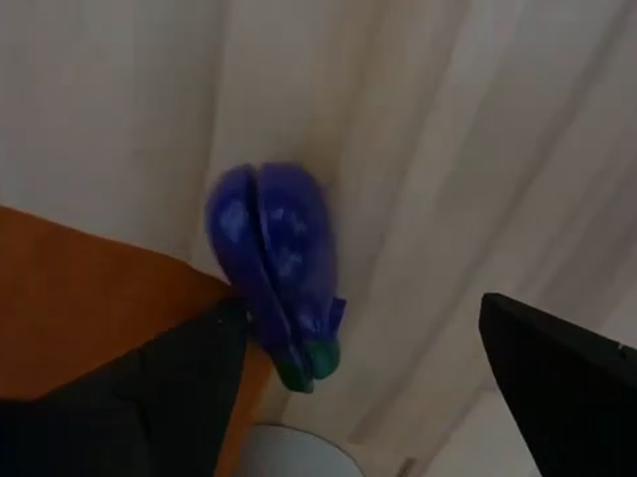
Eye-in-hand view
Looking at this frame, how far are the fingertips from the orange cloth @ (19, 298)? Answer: roughly 0.080 metres
